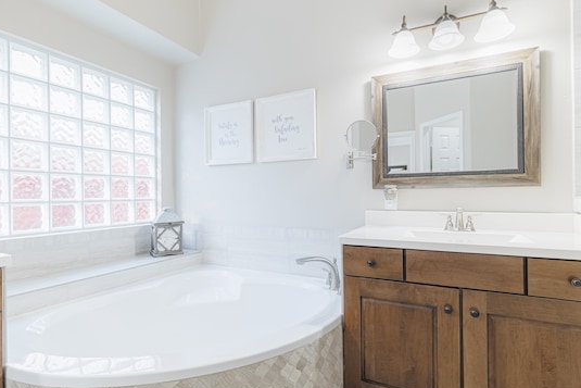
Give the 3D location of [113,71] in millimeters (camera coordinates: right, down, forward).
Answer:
(-1315, -913, 2465)

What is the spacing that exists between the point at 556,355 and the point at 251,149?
208cm

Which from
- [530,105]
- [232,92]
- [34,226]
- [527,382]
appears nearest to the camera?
[527,382]

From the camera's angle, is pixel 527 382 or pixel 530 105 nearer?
pixel 527 382

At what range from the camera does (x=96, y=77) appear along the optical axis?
2.42 m

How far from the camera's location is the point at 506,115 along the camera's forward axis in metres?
1.67

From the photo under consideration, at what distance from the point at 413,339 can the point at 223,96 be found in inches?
85.8

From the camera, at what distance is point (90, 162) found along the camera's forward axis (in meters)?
2.36

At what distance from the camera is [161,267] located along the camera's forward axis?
2.41 metres

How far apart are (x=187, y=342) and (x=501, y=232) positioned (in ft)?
6.28

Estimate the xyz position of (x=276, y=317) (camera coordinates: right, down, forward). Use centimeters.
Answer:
(-9, 80, 207)

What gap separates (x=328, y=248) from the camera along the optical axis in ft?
7.13

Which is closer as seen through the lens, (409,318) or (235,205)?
(409,318)

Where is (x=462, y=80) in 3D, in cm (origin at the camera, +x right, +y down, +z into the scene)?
(96, -63, 177)

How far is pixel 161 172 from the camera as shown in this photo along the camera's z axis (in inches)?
111

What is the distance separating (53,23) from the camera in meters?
2.12

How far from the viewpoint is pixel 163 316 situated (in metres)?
2.06

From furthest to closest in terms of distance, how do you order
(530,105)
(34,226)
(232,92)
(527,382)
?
(232,92)
(34,226)
(530,105)
(527,382)

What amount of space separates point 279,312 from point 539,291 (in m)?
1.41

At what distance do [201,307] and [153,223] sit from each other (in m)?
0.81

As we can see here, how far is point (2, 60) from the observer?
195 cm

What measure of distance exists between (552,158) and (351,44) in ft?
4.36

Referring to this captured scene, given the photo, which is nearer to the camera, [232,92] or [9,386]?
[9,386]
